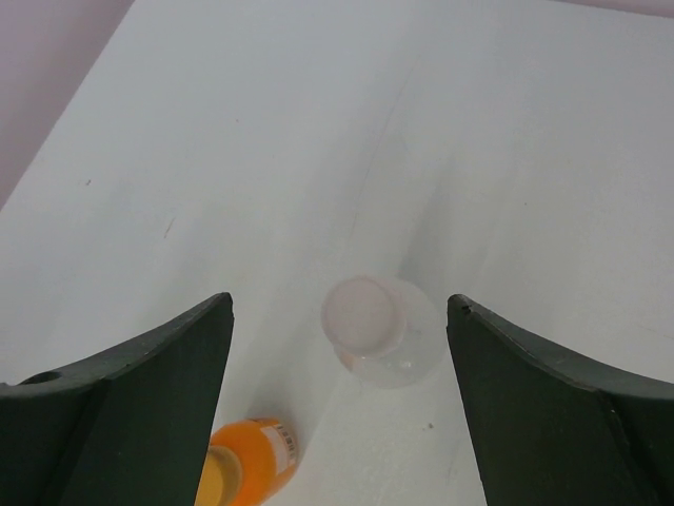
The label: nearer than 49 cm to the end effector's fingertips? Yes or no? Yes.
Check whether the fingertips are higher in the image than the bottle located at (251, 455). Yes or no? Yes.
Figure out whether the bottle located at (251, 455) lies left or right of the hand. left
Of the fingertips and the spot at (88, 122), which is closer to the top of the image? The spot at (88, 122).
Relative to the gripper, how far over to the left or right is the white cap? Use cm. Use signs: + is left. -1.0
